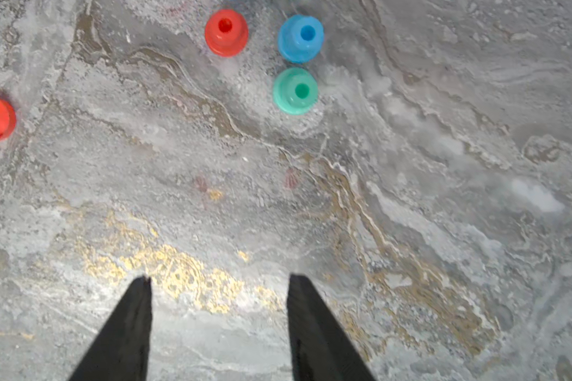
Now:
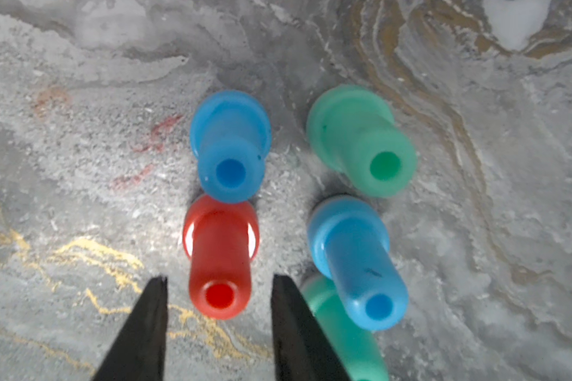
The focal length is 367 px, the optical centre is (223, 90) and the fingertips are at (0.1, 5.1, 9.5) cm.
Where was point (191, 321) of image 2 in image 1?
[204, 107]
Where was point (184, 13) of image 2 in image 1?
out of view
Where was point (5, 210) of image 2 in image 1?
[100, 28]
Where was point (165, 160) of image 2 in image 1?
out of view
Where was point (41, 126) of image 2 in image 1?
out of view
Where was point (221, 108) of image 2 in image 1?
out of view
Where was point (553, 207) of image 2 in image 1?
[422, 33]
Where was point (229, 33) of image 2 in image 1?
out of view
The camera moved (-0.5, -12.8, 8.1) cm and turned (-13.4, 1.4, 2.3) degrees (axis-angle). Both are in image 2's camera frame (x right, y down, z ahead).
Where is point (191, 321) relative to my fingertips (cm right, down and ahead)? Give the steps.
Same point in image 1: (204, 107)
Lens distortion: small
Corrected for the turn = (204, 107) rotated by (13.4, -1.4, -2.3) degrees = (194, 21)
Disparity in y = 21 − 321 = -300 px
Pixels from centre = 21 − 90 = -69 px
Depth = (focal length × move down − pixels from centre × move ahead) ÷ disparity = (367 × (-12.8) − (-69) × 8.1) ÷ (-300) = (-4697.6 − (-558.9)) ÷ (-300) = -4138.7 ÷ (-300) = 13.8 cm
Right of the camera ≈ -1.2 cm
Down from the camera ≈ 8.1 cm
From the fingertips = (right, down, depth) − fingertips = (-1.2, 8.1, 13.8) − (0.1, 5.1, 9.5) = (-1.3, 3.0, 4.3) cm
If I closed now, would that point be between the fingertips? no
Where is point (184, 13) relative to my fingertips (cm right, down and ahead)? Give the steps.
Same point in image 1: out of view, so can't triangulate
Estimated depth ≈ 11.9 cm
Right of the camera ≈ -1.3 cm
Down from the camera ≈ -2.3 cm
From the fingertips = (right, down, depth) − fingertips = (-1.3, -2.3, 11.9) − (0.1, 5.1, 9.5) = (-1.4, -7.4, 2.4) cm
If I closed now, would that point be between the fingertips? no
